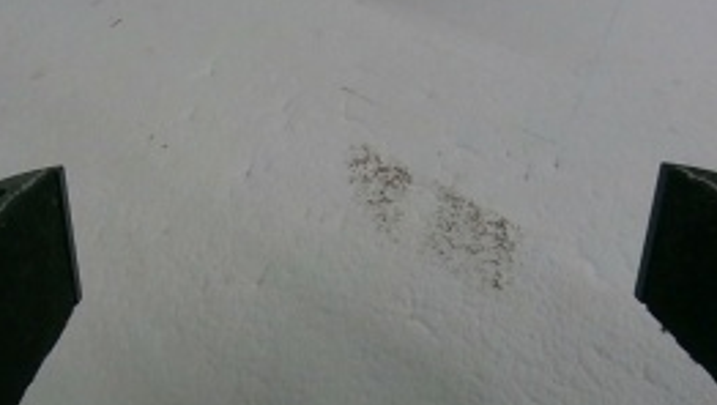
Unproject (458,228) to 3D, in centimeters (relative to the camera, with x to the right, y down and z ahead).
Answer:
(2.5, 0.6, 15.9)

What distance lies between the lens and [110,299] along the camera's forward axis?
0.459 ft

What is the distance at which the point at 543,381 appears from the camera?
0.14m

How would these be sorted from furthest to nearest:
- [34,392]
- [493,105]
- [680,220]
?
[493,105]
[34,392]
[680,220]

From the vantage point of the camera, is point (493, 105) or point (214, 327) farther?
point (493, 105)

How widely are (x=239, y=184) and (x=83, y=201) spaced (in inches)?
1.66

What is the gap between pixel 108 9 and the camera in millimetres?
196

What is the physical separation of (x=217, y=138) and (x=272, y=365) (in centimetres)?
6.8

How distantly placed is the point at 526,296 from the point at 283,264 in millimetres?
59

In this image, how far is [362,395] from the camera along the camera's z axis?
0.13m

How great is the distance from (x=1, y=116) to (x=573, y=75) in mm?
178

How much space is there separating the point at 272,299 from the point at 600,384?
76mm

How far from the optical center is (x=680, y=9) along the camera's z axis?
0.711ft

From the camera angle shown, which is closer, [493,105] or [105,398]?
[105,398]

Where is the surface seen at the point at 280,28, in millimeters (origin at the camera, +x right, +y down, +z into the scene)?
(-27, -59, 197)

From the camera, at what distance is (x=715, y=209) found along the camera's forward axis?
8.5 cm

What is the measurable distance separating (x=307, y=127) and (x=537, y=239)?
0.229 feet

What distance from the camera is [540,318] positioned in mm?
148

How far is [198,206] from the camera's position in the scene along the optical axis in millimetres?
156

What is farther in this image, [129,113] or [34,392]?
[129,113]

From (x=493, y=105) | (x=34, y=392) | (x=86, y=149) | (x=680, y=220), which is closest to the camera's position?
(x=680, y=220)

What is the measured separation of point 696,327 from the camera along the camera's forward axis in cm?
9.1

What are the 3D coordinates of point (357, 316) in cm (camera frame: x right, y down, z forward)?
(-0.1, 2.7, 14.4)
